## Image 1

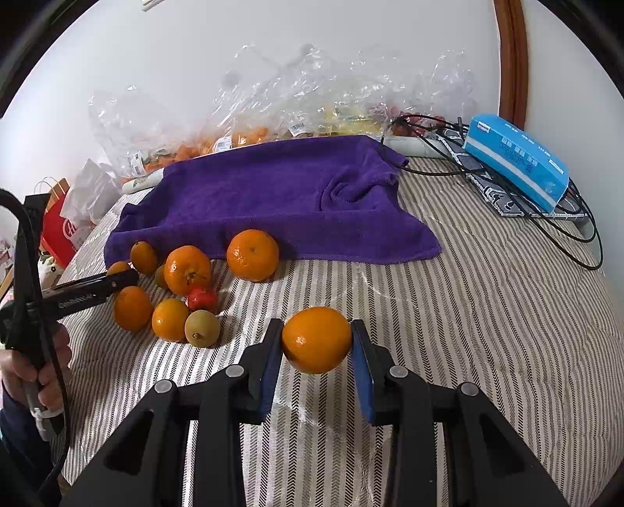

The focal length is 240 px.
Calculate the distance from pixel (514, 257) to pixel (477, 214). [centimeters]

My estimate is 6.8 centimetres.

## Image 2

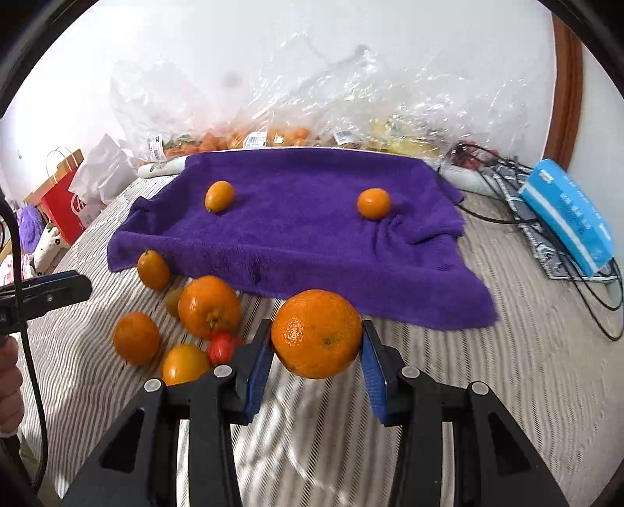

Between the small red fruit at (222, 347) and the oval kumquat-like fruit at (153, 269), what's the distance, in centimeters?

Around 10.7 centimetres, point to point.

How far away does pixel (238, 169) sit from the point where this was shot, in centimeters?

The camera is 32.0 centimetres from pixel (238, 169).

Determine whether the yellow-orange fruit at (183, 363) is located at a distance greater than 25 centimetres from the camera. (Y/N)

N.

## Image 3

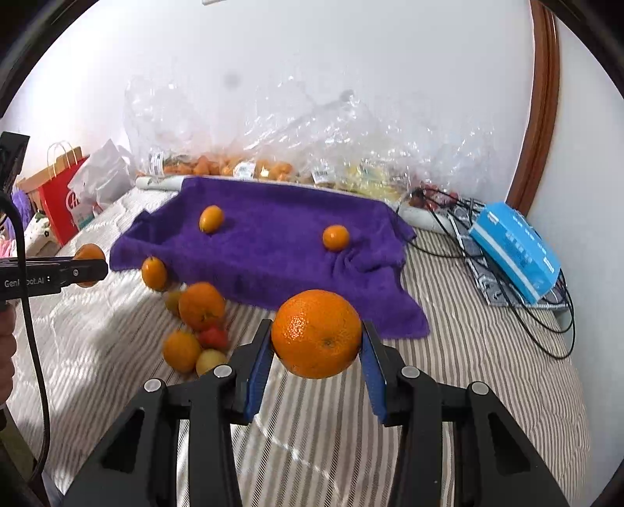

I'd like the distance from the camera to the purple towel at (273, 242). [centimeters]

30.6 centimetres, roughly.

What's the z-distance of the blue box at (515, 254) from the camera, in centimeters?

It's 24.9 centimetres away.

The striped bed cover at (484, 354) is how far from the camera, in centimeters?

Somewhere near 19.7 centimetres.

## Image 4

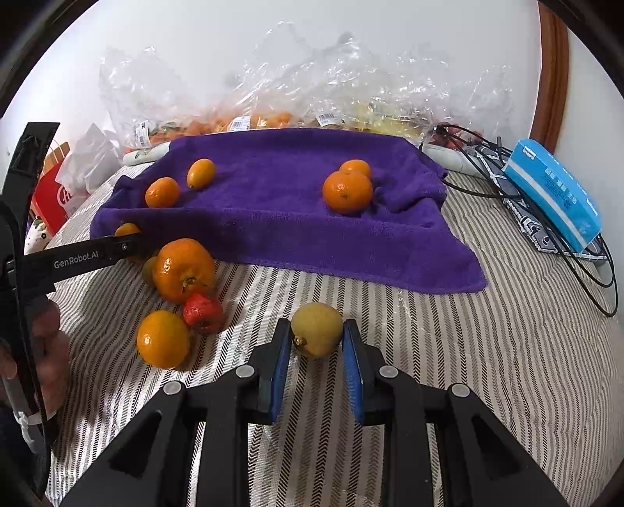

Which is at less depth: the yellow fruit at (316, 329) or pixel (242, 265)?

That would be the yellow fruit at (316, 329).

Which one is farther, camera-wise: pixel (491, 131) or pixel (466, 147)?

Probably pixel (491, 131).

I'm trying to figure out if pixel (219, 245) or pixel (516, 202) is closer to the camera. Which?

Pixel (219, 245) is closer.

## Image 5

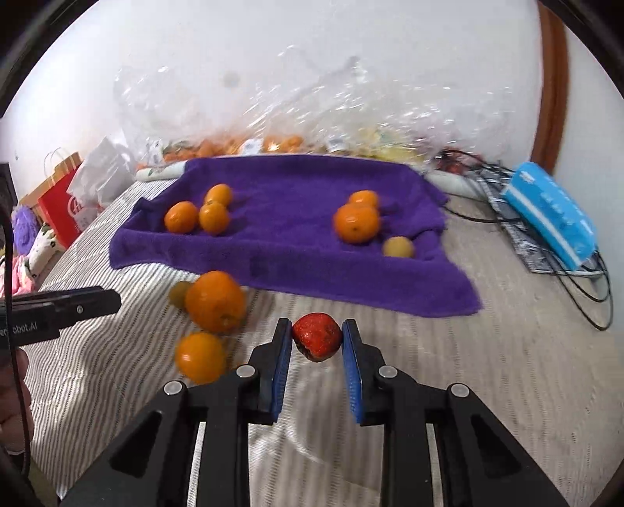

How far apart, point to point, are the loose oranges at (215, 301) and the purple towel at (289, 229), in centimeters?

They're about 12.1 centimetres apart.

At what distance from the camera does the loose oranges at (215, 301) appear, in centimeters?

Roughly 15.1 centimetres.

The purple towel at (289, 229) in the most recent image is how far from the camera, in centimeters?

Approximately 24.7 centimetres.

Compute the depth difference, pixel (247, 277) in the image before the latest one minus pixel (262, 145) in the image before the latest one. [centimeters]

Depth difference is -13.6 centimetres.

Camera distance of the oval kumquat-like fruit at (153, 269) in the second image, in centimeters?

The depth is 17.6 centimetres.

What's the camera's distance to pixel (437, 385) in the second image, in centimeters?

6.6 centimetres or so.

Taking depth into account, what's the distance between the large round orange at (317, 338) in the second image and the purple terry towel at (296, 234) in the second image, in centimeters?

Approximately 14.3 centimetres.

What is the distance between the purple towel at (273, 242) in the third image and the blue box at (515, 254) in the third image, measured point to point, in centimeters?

Close to 33.7 centimetres.

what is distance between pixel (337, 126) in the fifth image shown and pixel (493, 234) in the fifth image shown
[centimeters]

About 29.7 centimetres apart.

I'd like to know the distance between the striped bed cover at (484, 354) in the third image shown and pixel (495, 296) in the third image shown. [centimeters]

Around 9.1 centimetres.

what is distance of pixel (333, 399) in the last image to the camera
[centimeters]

It's 13.1 centimetres away.

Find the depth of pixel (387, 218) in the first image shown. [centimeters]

I'd estimate 17.7 centimetres.

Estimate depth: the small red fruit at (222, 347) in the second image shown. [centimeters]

The camera is 13.3 centimetres from the small red fruit at (222, 347) in the second image shown.

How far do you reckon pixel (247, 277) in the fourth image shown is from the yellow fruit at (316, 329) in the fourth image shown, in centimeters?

Around 7.9 centimetres, point to point.

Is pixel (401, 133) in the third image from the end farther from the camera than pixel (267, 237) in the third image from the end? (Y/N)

Y.

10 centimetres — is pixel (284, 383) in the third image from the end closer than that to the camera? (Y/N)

N.

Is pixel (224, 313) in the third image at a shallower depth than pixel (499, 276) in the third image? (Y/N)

Y.

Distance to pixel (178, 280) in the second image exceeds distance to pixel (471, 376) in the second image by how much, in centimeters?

7.4 centimetres.

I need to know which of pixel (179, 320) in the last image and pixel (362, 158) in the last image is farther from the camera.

It would be pixel (362, 158) in the last image.

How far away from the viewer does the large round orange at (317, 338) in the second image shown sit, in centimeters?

Approximately 9.5 centimetres.

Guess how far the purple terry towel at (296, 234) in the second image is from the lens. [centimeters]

Looks like 22.4 centimetres.

